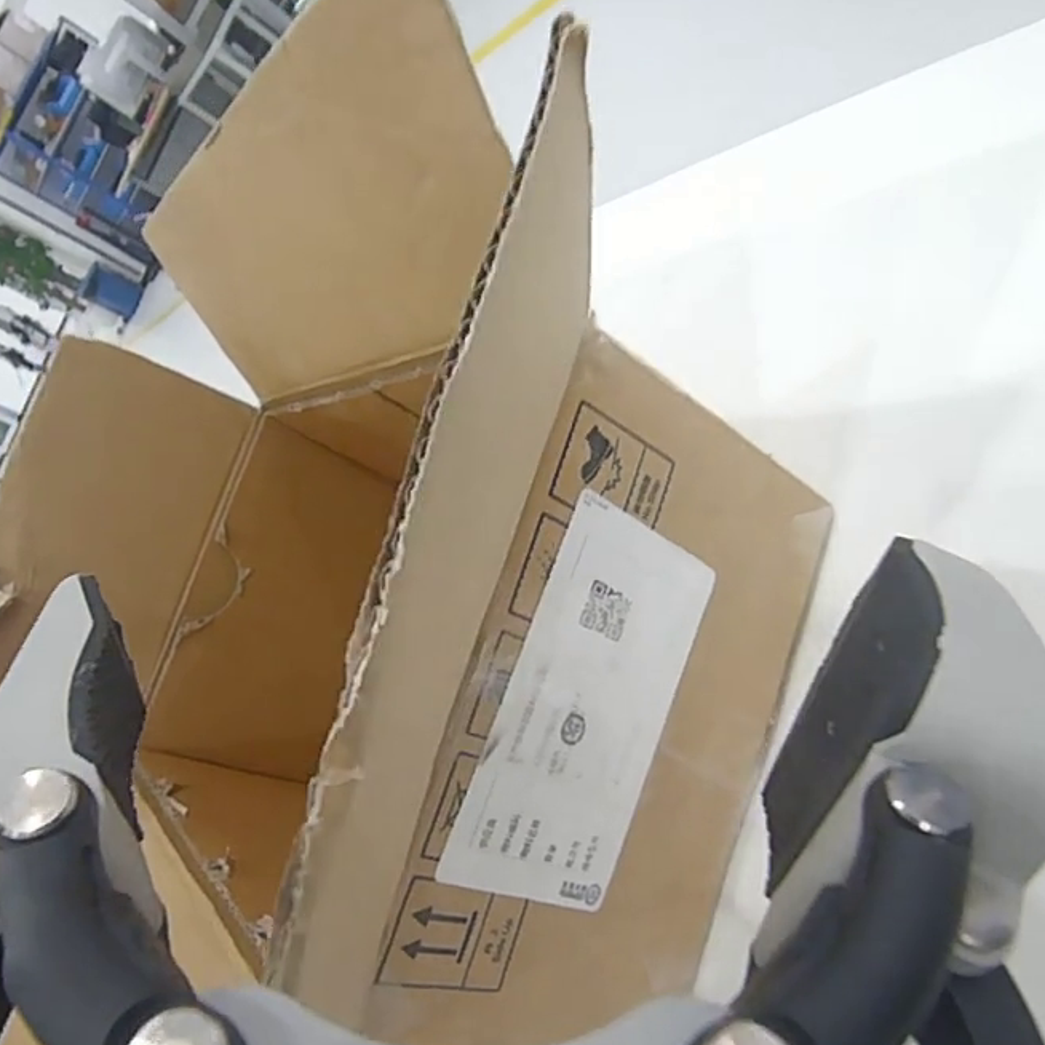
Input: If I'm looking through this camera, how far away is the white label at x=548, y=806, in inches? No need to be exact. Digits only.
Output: 9
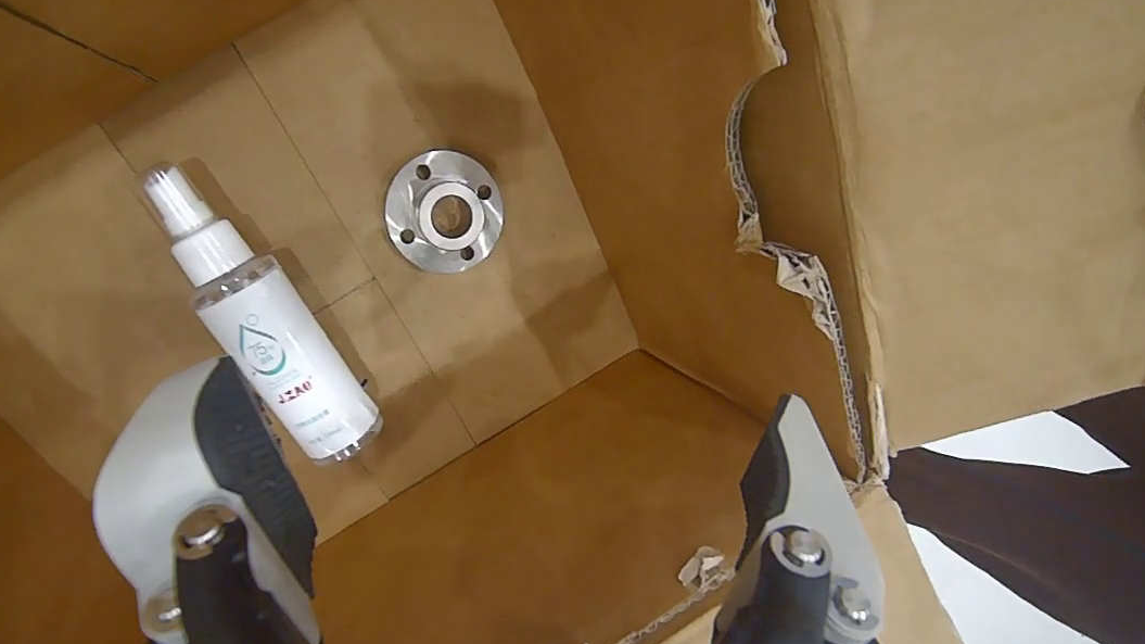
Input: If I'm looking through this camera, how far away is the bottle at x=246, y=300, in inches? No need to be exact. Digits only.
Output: 8
